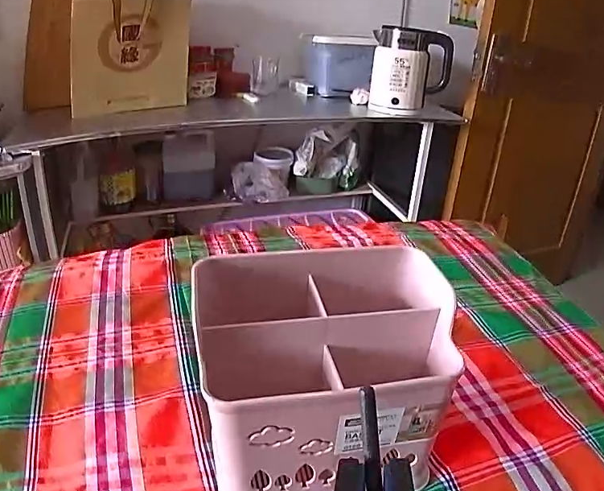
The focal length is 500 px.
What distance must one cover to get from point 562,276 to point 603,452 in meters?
1.880

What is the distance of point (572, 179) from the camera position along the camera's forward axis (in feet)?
5.526

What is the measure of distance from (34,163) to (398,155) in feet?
3.489

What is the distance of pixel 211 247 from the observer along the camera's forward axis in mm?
595

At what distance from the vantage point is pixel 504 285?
1.841 feet

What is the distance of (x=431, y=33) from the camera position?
120.0cm

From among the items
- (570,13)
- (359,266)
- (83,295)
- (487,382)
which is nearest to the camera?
(359,266)

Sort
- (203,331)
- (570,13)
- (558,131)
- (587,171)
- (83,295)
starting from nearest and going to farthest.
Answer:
(203,331) < (83,295) < (570,13) < (558,131) < (587,171)

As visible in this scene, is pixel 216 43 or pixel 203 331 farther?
pixel 216 43

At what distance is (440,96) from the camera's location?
1451 mm

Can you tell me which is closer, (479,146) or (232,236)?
(232,236)

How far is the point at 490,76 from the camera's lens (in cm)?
129.8

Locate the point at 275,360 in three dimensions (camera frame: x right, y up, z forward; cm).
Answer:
(-1.6, -6.7, 28.5)

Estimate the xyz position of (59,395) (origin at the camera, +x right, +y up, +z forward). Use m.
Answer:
(-0.211, -0.116, 0.374)

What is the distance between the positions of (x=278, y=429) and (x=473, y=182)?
1.367 meters

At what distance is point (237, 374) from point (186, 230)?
1368 millimetres

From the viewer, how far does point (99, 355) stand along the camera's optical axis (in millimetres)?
419

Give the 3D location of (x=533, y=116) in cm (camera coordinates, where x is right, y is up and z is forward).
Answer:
(71.9, 44.6, 143.9)

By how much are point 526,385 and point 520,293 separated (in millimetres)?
170

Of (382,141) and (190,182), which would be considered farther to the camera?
(382,141)

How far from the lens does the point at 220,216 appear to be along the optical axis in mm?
1579

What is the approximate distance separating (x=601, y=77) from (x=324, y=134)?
102.3 cm

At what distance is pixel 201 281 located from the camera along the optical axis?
0.963ft
